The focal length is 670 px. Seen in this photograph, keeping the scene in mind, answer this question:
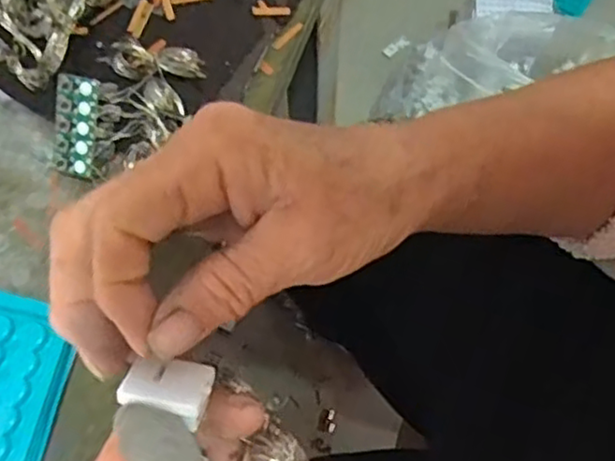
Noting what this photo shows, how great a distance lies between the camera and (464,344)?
52.3 centimetres

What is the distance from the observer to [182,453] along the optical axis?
0.203m

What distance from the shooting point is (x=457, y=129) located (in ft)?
0.832

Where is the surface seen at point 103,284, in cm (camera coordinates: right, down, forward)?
(-6.3, 1.7, 20.6)

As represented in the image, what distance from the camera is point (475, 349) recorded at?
52.1cm

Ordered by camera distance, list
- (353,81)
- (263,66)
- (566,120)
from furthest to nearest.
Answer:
1. (353,81)
2. (263,66)
3. (566,120)

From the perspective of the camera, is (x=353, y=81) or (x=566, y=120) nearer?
(x=566, y=120)

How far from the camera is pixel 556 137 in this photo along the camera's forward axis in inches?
10.81

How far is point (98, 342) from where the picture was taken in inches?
8.50

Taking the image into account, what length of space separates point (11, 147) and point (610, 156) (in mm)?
292

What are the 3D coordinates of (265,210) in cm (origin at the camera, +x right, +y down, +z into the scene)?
(-1.4, -0.7, 21.6)

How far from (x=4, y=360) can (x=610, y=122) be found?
0.280 meters

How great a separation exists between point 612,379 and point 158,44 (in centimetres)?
39.6

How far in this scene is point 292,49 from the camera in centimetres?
37.1

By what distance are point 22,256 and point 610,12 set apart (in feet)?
4.036

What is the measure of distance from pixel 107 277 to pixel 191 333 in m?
0.032

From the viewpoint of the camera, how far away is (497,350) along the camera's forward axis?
0.518 meters

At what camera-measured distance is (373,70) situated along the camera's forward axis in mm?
1205

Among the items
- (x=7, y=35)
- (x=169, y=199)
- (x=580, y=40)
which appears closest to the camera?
(x=169, y=199)

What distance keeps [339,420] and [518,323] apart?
524 mm

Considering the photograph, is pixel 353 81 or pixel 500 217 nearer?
pixel 500 217

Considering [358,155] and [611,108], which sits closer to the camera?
[358,155]

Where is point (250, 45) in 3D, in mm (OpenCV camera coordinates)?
(-31, -101, 361)
